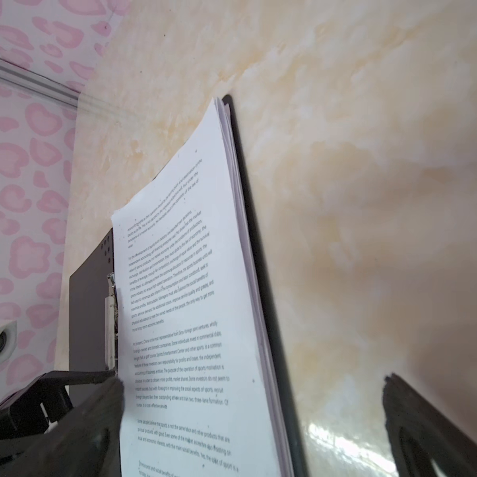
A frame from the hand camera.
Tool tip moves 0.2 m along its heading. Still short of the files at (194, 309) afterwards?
No

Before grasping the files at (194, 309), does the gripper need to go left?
Yes

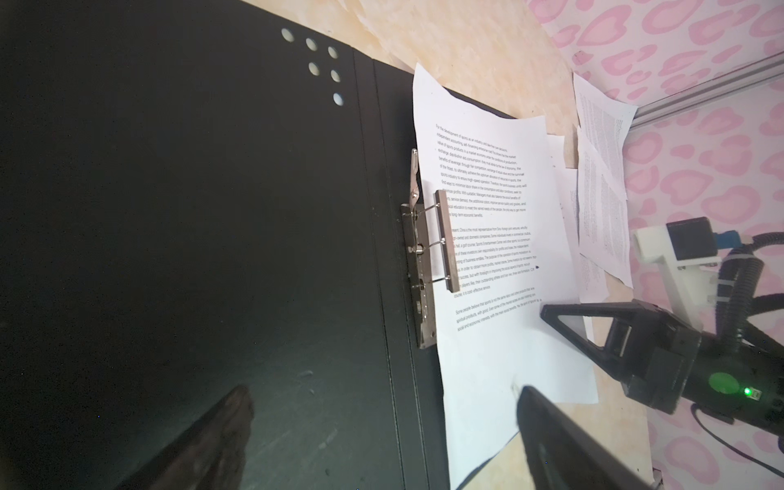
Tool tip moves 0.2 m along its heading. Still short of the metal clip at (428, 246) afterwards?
No

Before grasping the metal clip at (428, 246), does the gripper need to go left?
No

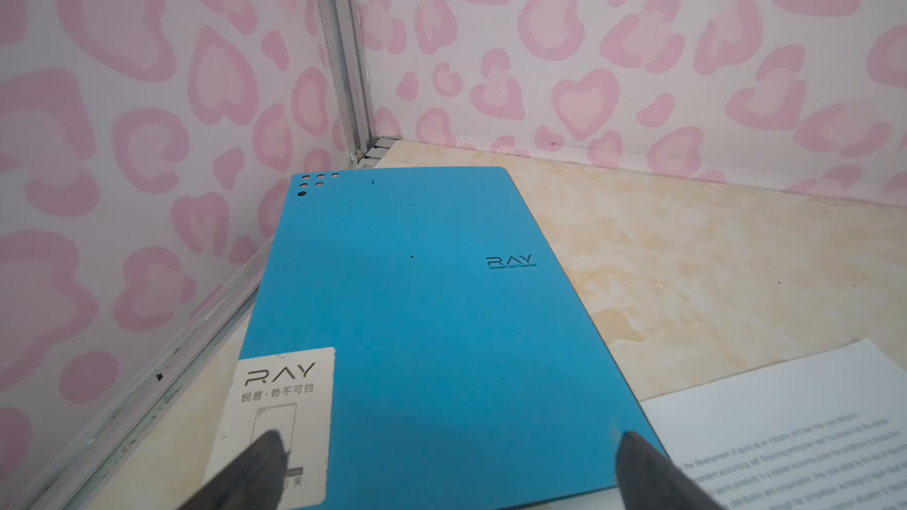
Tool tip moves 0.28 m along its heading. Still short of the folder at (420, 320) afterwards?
No

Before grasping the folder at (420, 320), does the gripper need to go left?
Yes

